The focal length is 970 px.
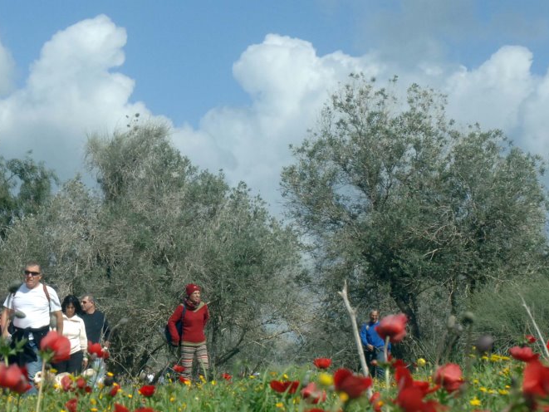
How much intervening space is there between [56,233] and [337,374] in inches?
1040

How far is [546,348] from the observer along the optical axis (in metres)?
4.19

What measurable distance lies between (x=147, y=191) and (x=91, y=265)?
3319 mm

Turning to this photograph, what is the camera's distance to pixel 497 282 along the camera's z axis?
77.5 ft

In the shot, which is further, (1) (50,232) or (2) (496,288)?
(1) (50,232)

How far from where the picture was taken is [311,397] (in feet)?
9.90

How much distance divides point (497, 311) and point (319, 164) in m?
12.4

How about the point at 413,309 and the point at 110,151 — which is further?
the point at 110,151

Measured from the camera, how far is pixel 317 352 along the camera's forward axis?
87.5 feet

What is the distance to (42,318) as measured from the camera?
868 cm

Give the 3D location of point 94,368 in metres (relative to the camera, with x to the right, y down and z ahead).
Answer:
(-0.99, 0.90, 5.29)

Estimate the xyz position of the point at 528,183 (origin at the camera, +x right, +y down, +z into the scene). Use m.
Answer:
(6.17, -0.53, 25.03)

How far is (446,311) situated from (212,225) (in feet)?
22.7

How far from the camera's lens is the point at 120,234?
27570 millimetres

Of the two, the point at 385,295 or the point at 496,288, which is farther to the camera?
the point at 385,295

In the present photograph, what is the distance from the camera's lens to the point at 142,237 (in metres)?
27.5

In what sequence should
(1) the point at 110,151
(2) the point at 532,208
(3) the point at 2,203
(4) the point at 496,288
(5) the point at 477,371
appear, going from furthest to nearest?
(3) the point at 2,203 → (1) the point at 110,151 → (2) the point at 532,208 → (4) the point at 496,288 → (5) the point at 477,371

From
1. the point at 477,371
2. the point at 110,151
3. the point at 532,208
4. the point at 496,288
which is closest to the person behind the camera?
the point at 477,371

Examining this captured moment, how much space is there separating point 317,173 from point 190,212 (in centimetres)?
472

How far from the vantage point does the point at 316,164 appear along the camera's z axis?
1038 inches

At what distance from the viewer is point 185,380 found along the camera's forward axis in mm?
6373

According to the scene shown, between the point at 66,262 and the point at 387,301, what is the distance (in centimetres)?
932

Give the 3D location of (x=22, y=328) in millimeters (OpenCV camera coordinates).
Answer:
(-2222, 1086, 8389)
